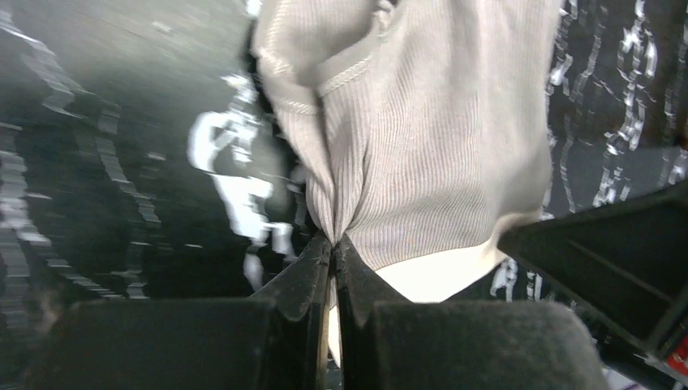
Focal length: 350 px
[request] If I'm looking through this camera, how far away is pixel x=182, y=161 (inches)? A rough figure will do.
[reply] 5in
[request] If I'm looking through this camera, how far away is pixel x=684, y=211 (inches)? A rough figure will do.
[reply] 5in
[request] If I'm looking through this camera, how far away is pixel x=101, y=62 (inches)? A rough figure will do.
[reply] 4in
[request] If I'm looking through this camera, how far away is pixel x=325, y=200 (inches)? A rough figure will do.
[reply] 5in
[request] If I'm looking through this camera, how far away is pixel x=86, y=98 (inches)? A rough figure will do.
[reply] 4in
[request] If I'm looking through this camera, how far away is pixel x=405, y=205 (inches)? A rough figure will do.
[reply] 6in
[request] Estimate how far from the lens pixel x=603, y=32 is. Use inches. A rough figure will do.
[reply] 9in
